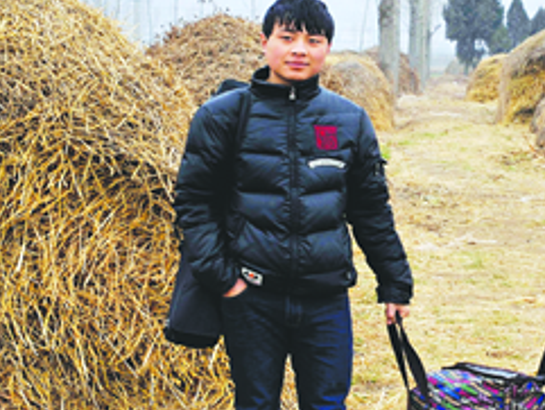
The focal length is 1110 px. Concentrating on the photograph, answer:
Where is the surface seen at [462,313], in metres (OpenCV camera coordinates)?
(1.40, 0.80, 8.09)

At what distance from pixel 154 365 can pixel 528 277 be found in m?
4.88

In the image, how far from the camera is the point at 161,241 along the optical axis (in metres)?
5.78

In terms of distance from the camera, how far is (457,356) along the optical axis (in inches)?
271

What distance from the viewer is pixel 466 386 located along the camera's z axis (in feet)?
12.6

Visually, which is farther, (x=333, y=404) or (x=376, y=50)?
(x=376, y=50)

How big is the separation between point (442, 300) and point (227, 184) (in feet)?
16.4

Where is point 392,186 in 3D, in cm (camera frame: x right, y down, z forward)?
(160, -24, 1470)

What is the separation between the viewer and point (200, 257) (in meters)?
3.73

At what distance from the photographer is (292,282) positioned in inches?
148

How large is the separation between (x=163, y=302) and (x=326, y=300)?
1957 millimetres

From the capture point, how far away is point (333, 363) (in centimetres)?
384

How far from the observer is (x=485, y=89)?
34.7 meters

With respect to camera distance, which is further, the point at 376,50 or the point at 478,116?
the point at 376,50

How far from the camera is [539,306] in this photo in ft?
27.4

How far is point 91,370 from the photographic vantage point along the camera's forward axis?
545 cm

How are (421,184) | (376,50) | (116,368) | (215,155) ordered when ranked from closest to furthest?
(215,155), (116,368), (421,184), (376,50)

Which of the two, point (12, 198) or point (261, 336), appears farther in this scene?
point (12, 198)

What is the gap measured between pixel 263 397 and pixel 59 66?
8.78ft

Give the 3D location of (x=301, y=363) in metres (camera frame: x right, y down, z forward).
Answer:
(0.11, 0.55, 3.88)

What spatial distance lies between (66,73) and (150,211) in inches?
32.9

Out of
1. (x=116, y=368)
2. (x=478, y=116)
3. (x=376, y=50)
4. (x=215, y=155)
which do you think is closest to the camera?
(x=215, y=155)

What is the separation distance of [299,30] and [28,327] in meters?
2.39
